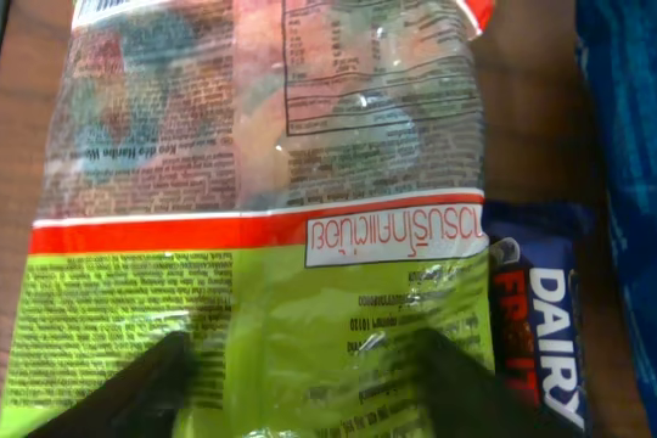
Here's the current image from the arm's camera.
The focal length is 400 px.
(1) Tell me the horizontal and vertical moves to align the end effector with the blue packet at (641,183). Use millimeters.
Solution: Go 92 mm right and 36 mm up.
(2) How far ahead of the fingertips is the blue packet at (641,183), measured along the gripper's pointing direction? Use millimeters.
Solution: 27 mm more.
